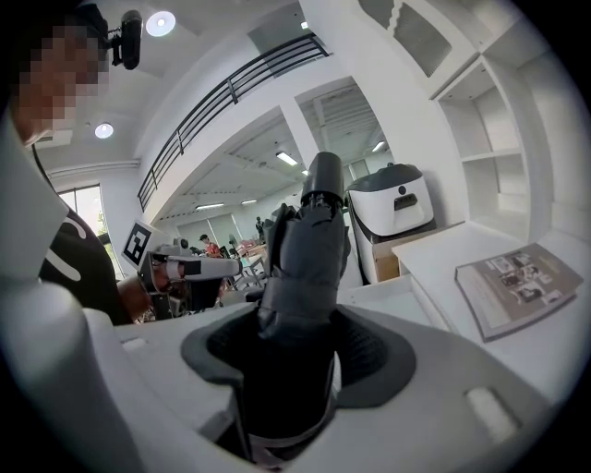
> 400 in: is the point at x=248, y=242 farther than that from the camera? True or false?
false
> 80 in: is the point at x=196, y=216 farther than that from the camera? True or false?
true
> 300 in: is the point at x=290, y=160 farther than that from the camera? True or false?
false
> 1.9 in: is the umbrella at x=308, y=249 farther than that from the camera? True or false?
true
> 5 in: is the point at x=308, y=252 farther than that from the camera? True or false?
false
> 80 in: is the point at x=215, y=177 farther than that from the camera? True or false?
true
